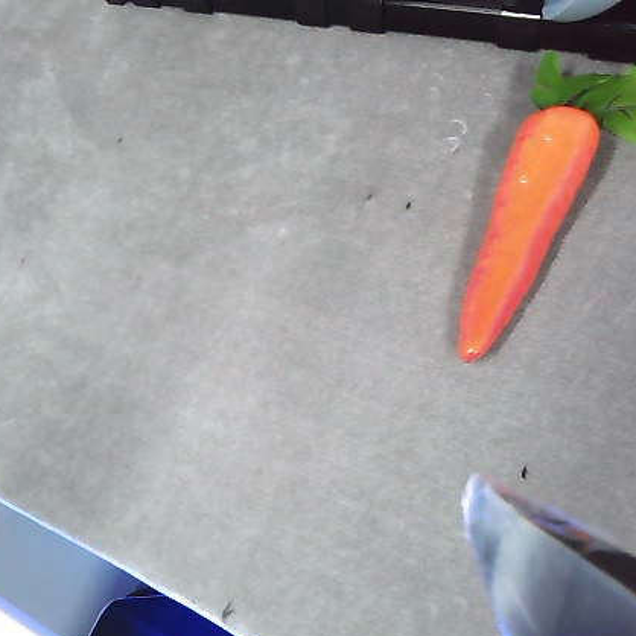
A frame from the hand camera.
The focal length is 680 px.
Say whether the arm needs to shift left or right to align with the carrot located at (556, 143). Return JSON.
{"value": "right"}
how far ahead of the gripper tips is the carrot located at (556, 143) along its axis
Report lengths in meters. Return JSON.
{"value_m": 0.245}
